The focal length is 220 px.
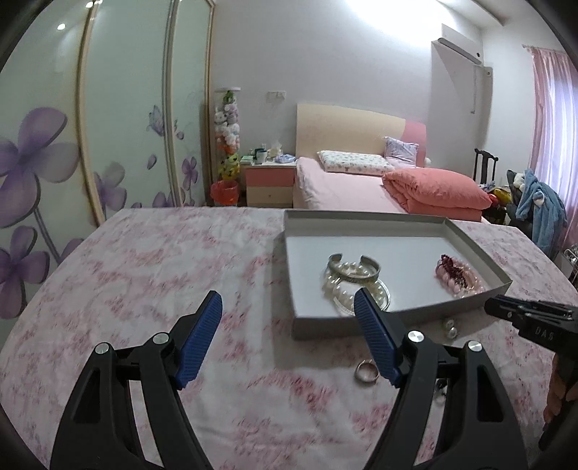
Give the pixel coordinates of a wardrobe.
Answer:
[108, 127]

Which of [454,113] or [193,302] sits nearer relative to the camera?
[193,302]

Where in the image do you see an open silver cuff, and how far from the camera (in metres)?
(356, 269), 0.264 metres

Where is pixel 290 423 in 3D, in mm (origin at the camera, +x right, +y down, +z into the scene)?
(1, 137, 119)

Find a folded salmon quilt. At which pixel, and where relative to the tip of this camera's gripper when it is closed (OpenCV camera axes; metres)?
[434,188], offset (0.854, -0.306, 0.954)

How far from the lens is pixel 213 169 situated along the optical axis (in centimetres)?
208.2

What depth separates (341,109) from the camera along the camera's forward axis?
1908mm

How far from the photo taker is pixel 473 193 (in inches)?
41.63

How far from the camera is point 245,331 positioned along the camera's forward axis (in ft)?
0.633

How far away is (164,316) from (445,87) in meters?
3.158

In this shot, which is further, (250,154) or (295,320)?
(250,154)

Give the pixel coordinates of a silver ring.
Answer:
[367,371]

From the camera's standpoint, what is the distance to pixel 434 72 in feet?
5.416

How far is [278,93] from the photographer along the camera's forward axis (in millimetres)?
1859

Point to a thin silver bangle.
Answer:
(384, 298)

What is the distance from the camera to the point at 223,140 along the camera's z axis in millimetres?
1883

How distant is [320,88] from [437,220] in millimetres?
2045

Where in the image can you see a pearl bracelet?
(338, 287)

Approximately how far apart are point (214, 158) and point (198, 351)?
2.244 metres

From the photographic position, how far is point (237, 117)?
5.981 feet

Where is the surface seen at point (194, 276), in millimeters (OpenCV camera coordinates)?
(-115, 51, 255)

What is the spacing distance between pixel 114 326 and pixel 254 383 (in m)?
0.162

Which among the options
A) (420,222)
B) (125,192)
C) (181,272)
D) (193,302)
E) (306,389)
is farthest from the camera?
(125,192)
